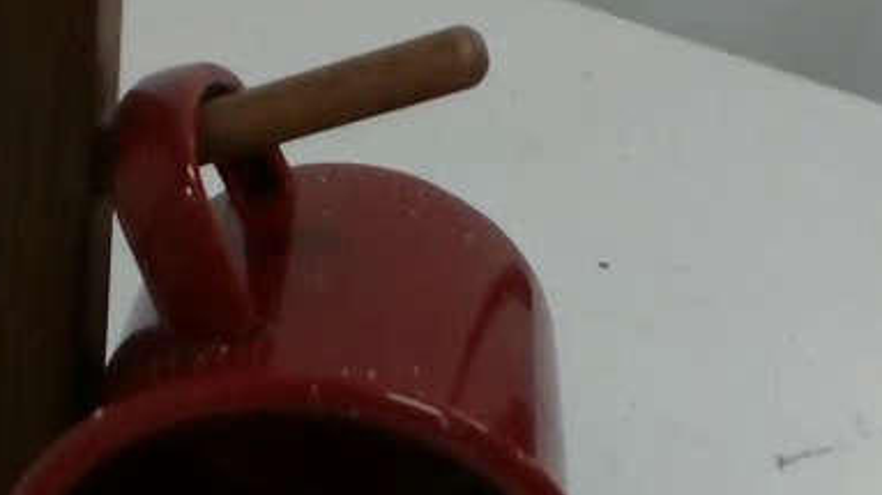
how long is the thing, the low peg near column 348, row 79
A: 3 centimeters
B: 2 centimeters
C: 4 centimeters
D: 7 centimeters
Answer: C
